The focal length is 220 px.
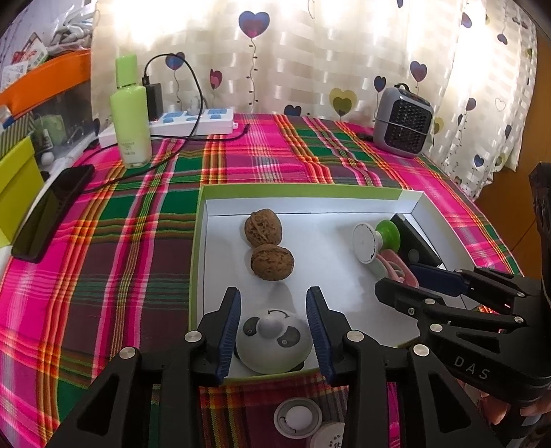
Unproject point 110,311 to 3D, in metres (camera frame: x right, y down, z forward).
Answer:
(-0.120, 0.061, 0.121)

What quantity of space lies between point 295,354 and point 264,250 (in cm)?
7.1

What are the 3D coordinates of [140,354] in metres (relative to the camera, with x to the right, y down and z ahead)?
(-0.049, 0.047, 0.061)

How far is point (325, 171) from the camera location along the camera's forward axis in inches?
10.80

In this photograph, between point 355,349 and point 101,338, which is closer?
point 355,349

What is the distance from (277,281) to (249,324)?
47 millimetres

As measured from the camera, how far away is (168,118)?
32.6 cm

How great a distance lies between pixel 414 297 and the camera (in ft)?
0.379

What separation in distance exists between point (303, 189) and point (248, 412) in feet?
0.568

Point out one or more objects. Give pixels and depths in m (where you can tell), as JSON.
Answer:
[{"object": "white-and-green spool", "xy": [370, 239], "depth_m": 0.165}, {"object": "white panda-faced dome", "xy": [271, 340], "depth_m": 0.105}, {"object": "black phone", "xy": [51, 214]}, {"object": "green bottle", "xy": [131, 112], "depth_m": 0.203}]

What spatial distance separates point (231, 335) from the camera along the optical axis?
8.4 centimetres

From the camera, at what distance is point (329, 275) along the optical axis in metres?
0.167

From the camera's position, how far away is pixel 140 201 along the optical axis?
20.4cm

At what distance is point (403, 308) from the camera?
0.115m

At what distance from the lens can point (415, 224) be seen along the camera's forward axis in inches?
8.90

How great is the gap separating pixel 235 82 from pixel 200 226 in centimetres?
39.2

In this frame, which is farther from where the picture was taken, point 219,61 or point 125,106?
point 219,61

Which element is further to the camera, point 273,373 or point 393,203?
point 393,203
